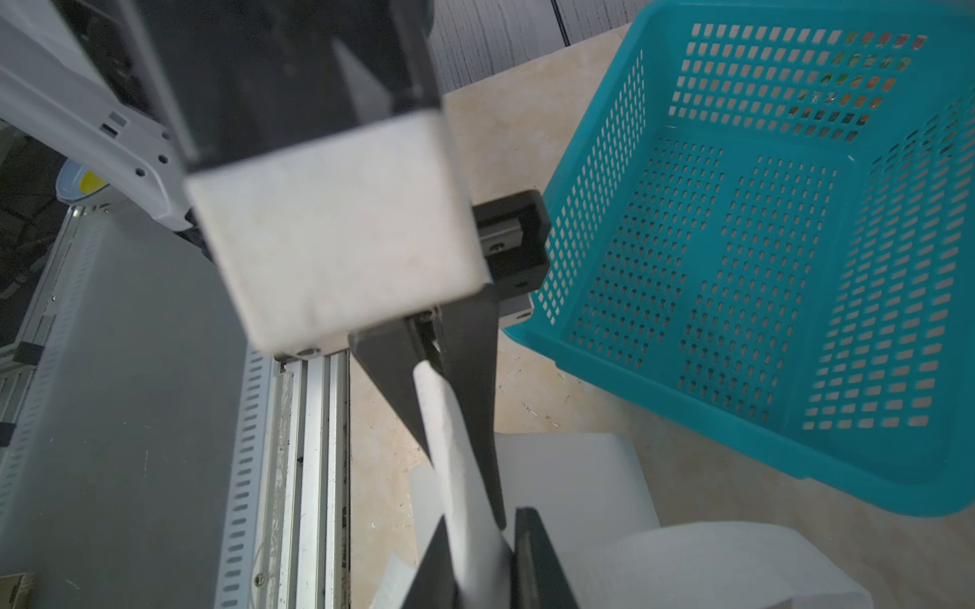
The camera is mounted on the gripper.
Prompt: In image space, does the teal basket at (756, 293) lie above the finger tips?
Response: Yes.

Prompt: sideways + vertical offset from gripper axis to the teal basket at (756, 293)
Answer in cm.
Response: The gripper should go 23.9cm to the right and 2.2cm down.

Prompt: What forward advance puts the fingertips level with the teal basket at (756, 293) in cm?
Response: Approximately 22.0cm.

